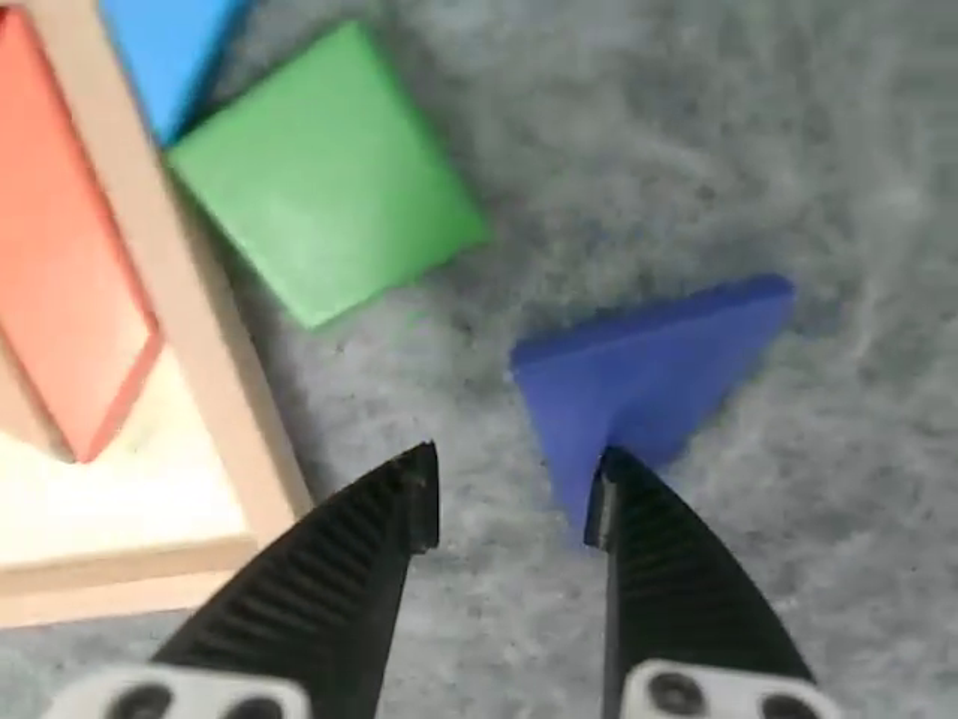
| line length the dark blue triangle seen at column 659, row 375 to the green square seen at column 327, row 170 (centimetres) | 6.5 |
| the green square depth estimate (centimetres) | 10.1 |
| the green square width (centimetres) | 3.6 |
